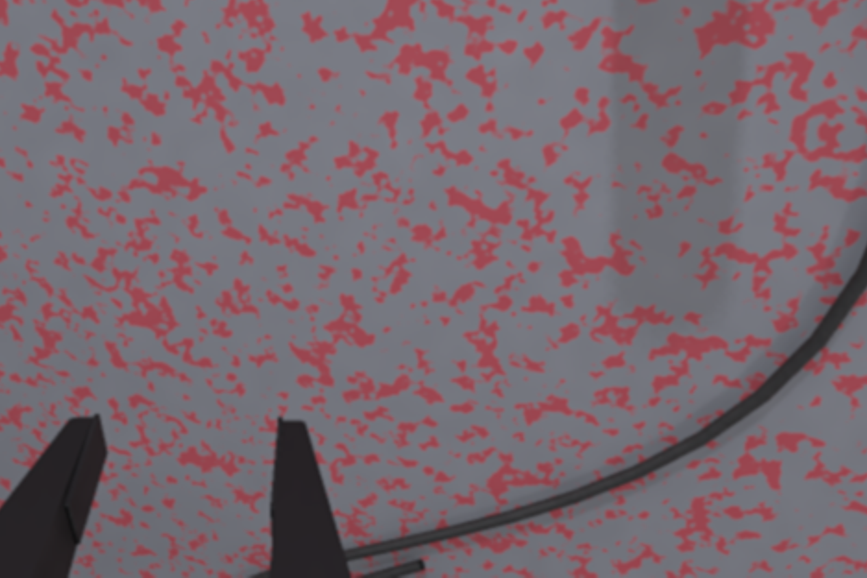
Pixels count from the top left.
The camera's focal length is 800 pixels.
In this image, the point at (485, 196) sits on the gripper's right.
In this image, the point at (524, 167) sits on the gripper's right.
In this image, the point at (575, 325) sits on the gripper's right.
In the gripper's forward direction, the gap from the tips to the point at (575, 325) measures 12.8 cm.
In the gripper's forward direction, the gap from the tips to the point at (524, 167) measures 13.6 cm.
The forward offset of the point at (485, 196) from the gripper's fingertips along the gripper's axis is 13.8 cm.
